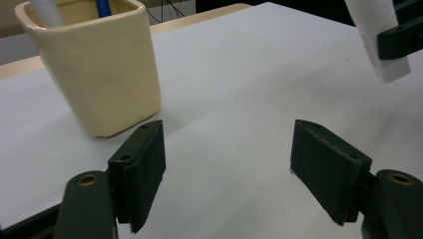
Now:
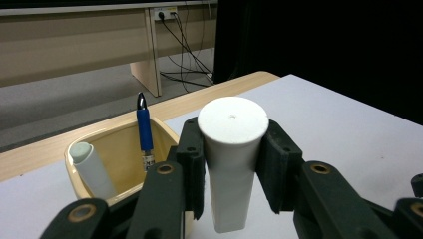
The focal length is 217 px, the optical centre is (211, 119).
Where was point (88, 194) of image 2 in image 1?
[39, 25]
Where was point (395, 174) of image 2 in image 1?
[355, 69]
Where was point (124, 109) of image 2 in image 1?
hidden
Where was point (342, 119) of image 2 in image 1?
[313, 34]
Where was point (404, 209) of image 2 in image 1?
on the gripper
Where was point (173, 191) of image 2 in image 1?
on the gripper
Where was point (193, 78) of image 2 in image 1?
hidden
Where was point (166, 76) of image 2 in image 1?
hidden
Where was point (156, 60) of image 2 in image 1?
hidden
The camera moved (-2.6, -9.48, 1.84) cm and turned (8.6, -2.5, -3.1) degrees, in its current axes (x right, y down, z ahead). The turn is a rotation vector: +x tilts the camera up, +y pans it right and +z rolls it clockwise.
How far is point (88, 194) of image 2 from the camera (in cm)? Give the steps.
Match in image 1: (39, 25)
Lens distortion: small
Without the rotation = (39, 25) rotated by (-8.6, 2.5, 3.1) degrees = (66, 56)
Parallax in y = 56 - 194 = -138 px
Pixels from centre = 56 - 119 = -63 px
Depth = (focal length * move down - pixels from centre * move ahead) / parallax = (217 * (-9.48) - (-63) * 1.84) / (-138) = (-2057.16 - (-115.92)) / (-138) = -1941.24 / (-138) = 14.1 cm
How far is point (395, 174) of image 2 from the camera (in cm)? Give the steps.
Match in image 1: (355, 69)
Lens distortion: small
Without the rotation = (355, 69) rotated by (-8.6, 2.5, 3.1) degrees = (368, 110)
Parallax in y = 110 - 174 = -64 px
Pixels from centre = 110 - 119 = -9 px
Depth = (focal length * move down - pixels from centre * move ahead) / parallax = (217 * (-9.48) - (-9) * 1.84) / (-64) = (-2057.16 - (-16.56)) / (-64) = -2040.6 / (-64) = 31.9 cm
